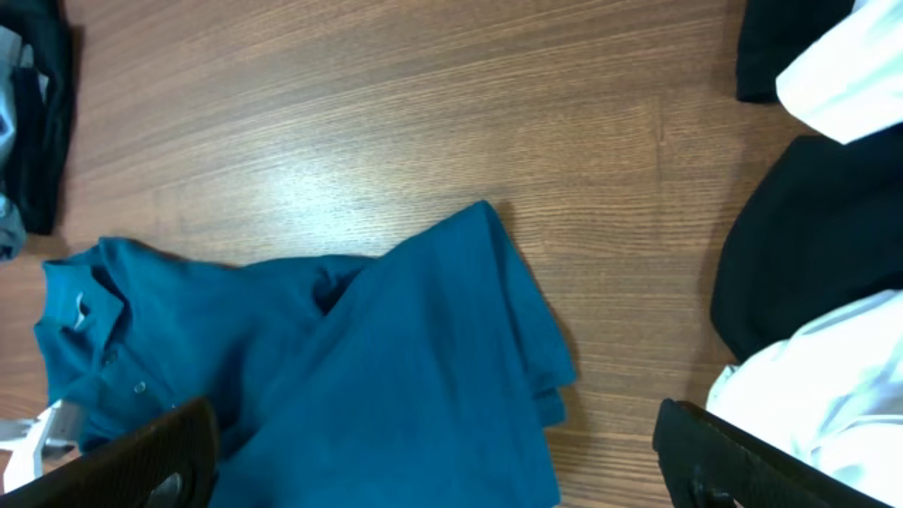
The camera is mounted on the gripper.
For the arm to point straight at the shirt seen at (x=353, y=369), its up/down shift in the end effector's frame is 15 cm down.
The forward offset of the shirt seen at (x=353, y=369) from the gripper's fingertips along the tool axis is 20 cm.
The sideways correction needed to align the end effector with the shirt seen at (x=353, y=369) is 7 cm left.
